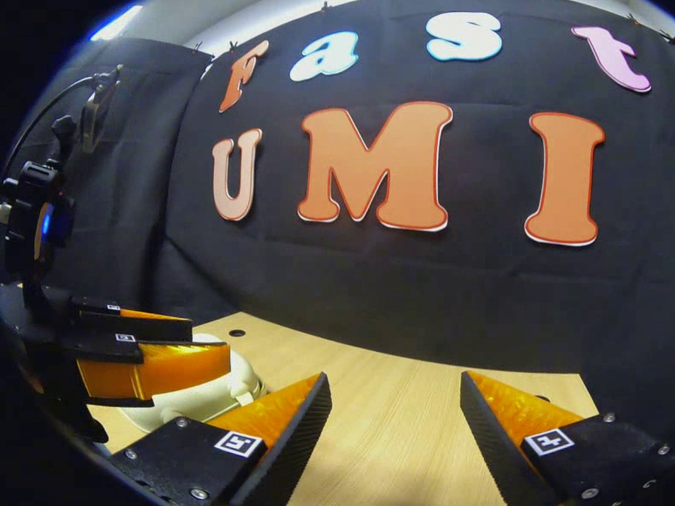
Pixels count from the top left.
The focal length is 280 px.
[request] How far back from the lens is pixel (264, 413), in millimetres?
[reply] 102
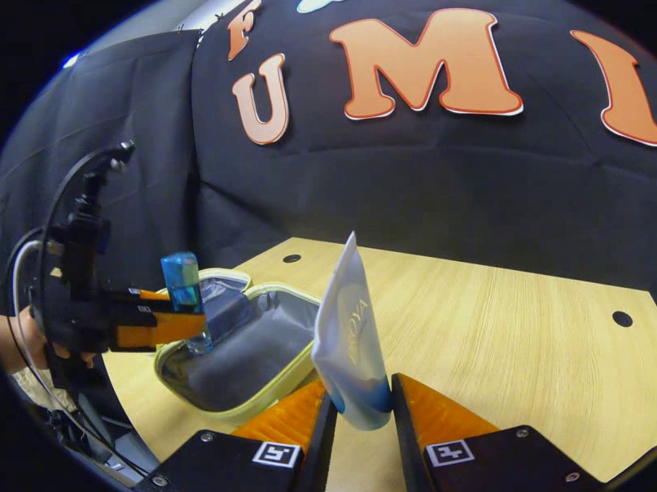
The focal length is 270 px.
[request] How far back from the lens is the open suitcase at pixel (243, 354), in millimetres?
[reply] 396
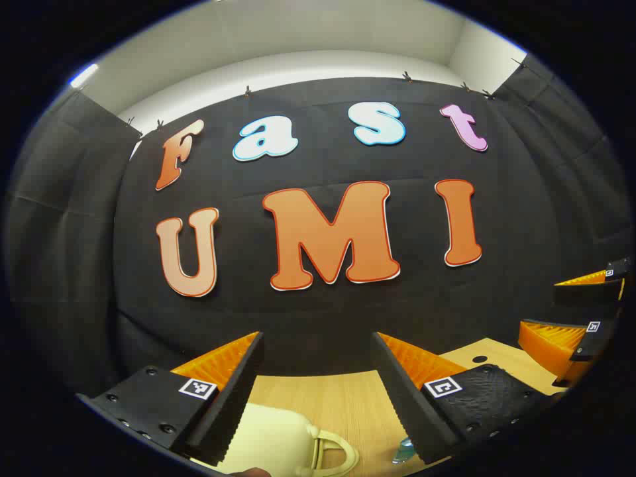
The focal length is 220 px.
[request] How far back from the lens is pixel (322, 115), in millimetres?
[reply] 586
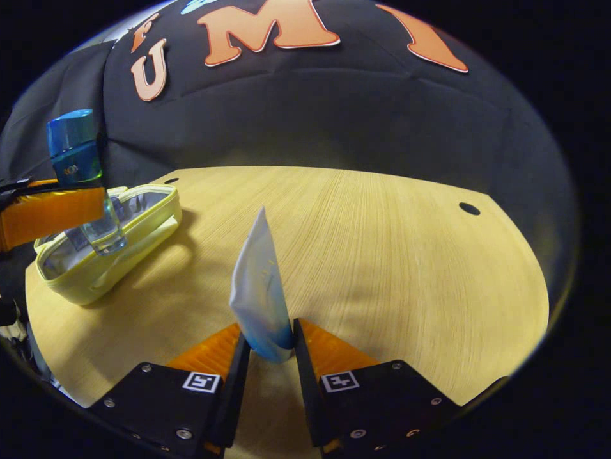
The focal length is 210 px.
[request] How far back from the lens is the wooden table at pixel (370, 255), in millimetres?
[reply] 260
